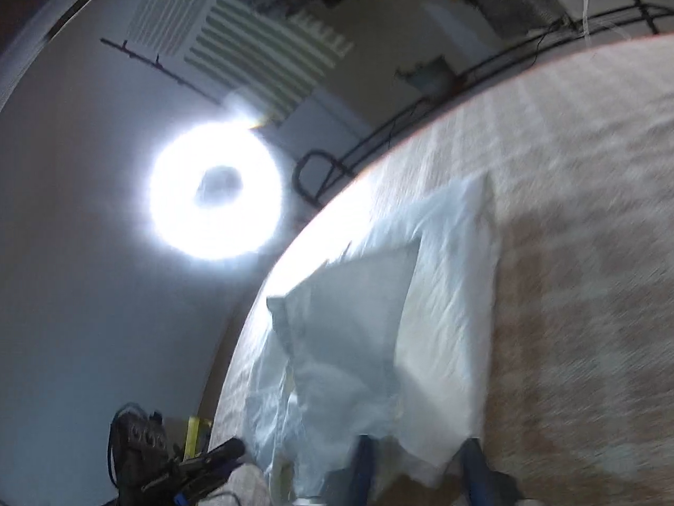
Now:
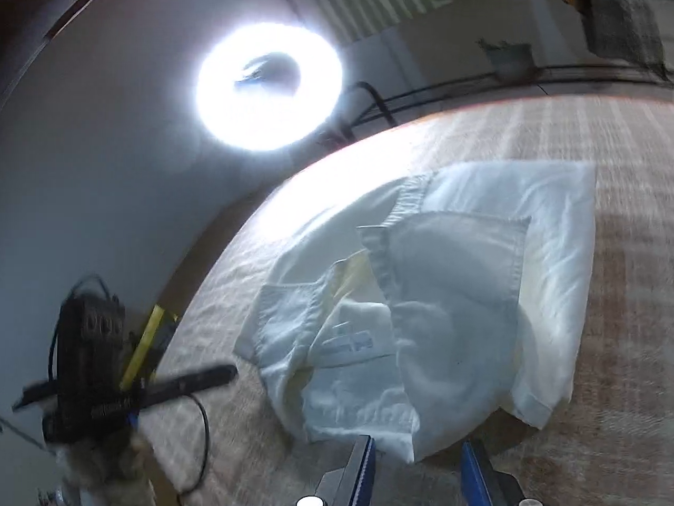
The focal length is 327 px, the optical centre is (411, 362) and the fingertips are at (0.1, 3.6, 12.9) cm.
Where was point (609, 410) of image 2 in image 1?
[537, 455]
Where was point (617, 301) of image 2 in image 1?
[534, 320]
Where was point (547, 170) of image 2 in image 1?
[429, 203]
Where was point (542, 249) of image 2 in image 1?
[431, 297]
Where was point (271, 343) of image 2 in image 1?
[262, 448]
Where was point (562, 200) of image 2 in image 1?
[441, 232]
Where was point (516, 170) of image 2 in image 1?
[403, 215]
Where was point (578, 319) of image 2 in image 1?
[476, 358]
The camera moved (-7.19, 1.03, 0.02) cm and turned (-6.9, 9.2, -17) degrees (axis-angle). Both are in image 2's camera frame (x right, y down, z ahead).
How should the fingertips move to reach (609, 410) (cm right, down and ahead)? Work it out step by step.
In image 1: (537, 455)
Lens distortion: too large to triangulate
Depth by eye ≈ 13.0 cm
Right of the camera ≈ 9.1 cm
Down from the camera ≈ 2.2 cm
From the fingertips = (right, down, depth) − fingertips = (9.1, 2.2, 13.0) − (0.1, 3.6, 12.9) = (9.0, -1.4, 0.1) cm
Between the fingers? no
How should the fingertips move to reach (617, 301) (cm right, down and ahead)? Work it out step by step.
In image 1: (534, 320)
Lens distortion: too large to triangulate
Depth by eye ≈ 15.2 cm
Right of the camera ≈ 11.3 cm
Down from the camera ≈ -3.4 cm
From the fingertips = (right, down, depth) − fingertips = (11.3, -3.4, 15.2) − (0.1, 3.6, 12.9) = (11.2, -7.0, 2.3) cm
Between the fingers? no
